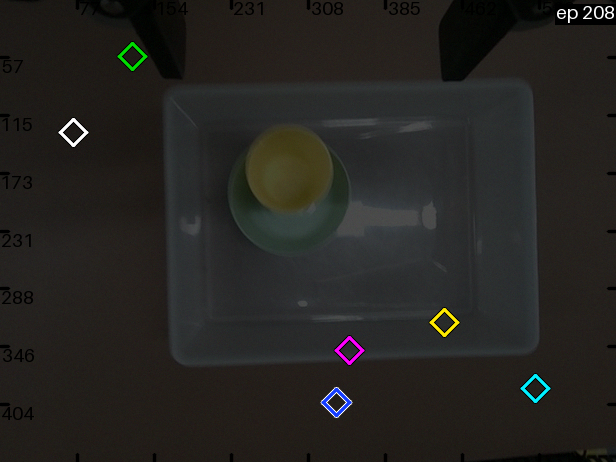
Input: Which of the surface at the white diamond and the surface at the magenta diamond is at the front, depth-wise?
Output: surface at the magenta diamond
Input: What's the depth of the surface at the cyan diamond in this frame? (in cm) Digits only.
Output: 49.9
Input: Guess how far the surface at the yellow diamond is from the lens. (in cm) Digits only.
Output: 47.3
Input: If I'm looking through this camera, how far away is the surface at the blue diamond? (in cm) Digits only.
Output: 48.5
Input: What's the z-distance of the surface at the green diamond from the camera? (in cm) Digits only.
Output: 45.7
